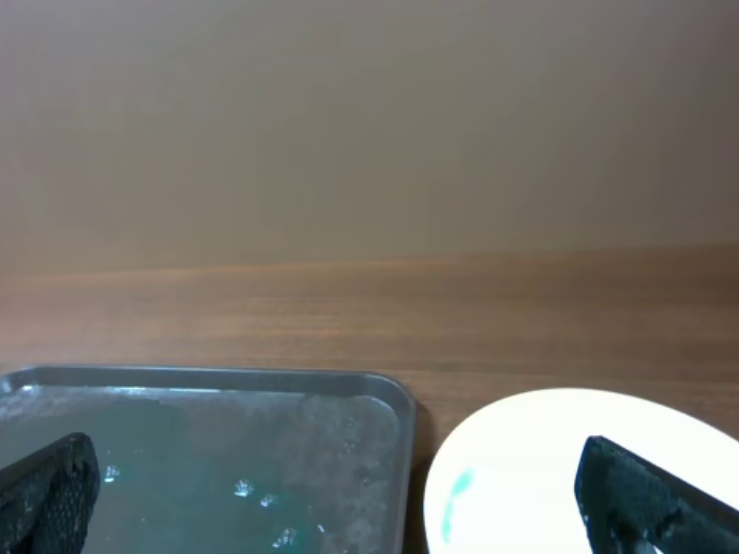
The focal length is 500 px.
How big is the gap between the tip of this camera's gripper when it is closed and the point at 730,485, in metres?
0.273

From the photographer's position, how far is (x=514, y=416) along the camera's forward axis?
320 millimetres

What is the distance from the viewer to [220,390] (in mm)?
417

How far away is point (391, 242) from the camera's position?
2.033 ft

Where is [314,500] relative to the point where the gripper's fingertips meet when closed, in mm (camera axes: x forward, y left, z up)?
(213, 28, -104)

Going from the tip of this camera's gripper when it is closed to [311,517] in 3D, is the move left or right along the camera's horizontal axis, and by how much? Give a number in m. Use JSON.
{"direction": "left", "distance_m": 0.028}

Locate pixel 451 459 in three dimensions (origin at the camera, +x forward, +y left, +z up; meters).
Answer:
(0.298, -0.048, -0.108)

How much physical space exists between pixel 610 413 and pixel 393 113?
37.3cm

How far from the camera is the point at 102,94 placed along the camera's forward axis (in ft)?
1.907

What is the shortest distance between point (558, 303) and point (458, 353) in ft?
0.411

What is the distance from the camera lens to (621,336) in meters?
0.437

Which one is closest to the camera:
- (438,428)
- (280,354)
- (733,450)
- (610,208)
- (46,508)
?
(46,508)

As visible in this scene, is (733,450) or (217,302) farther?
(217,302)

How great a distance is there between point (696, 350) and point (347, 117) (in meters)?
0.397

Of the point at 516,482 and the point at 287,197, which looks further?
the point at 287,197

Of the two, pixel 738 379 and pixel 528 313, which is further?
pixel 528 313

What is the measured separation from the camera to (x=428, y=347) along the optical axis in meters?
0.450

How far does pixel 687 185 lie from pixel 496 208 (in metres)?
0.194

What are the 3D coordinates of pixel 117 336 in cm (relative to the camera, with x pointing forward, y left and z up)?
(52.8, 27.5, -6.5)

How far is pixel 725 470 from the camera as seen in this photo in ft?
0.907

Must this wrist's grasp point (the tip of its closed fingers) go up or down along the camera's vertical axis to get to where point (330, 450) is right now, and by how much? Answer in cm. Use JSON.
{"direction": "down", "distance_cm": 8.5}

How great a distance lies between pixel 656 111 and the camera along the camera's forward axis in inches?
20.30

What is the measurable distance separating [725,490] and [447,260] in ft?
1.216

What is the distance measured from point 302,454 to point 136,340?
27.2 cm

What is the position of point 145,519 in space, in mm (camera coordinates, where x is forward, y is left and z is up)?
(305, 141, -153)

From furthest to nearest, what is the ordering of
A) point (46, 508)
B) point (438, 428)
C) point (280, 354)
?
point (280, 354) > point (438, 428) > point (46, 508)

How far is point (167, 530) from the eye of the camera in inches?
11.66
